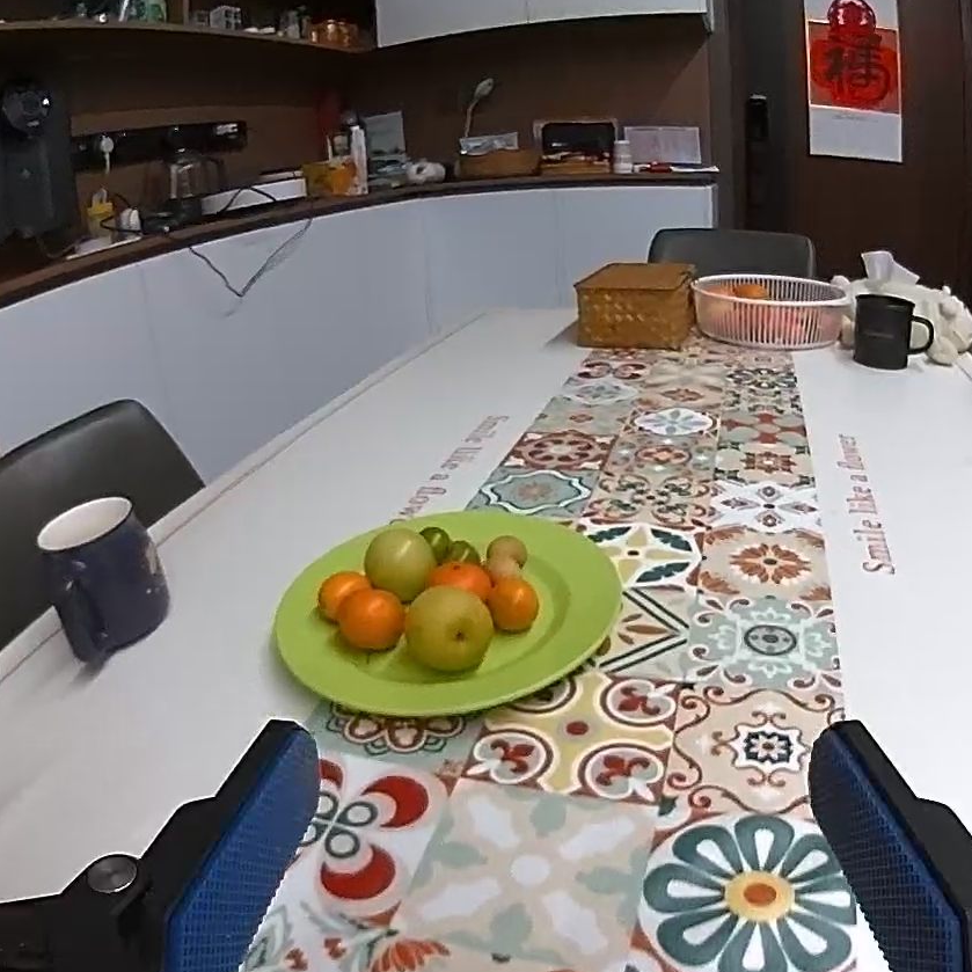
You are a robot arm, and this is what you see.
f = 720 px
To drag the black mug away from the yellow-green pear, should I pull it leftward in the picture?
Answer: no
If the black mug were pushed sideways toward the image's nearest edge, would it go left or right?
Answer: right
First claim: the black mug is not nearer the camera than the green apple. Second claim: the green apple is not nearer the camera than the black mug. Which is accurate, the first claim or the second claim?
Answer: the first claim
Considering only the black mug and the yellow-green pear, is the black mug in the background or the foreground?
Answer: the background
